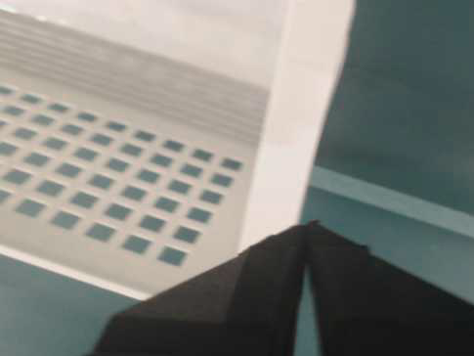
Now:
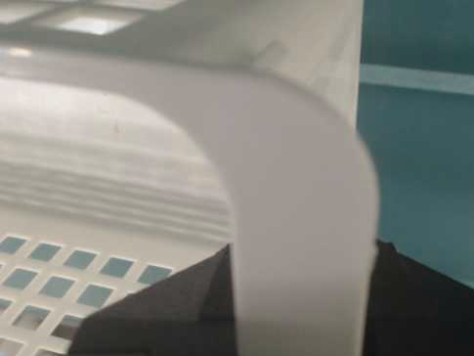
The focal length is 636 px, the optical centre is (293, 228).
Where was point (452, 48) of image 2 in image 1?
[332, 147]
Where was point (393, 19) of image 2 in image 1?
hidden
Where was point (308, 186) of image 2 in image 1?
out of view
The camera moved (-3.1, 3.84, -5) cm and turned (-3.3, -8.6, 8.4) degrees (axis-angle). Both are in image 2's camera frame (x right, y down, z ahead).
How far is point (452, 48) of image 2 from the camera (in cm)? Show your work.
Match in image 1: (332, 147)
Lens distortion: small
Corrected for the turn = (332, 147) rotated by (3.3, 8.6, -8.4) degrees = (414, 95)
Parallax in y = 95 - 48 = 47 px
Pixels from centre = 95 - 228 = -133 px
Depth = (focal length * move down - pixels from centre * move ahead) / parallax = (636 * 3.84 - (-133) * (-5)) / 47 = (2442.24 - 665) / 47 = 1777.24 / 47 = 37.8 cm
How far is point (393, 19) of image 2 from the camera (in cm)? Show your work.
Match in image 1: hidden, so can't triangulate
Estimated depth ~ 37.0 cm
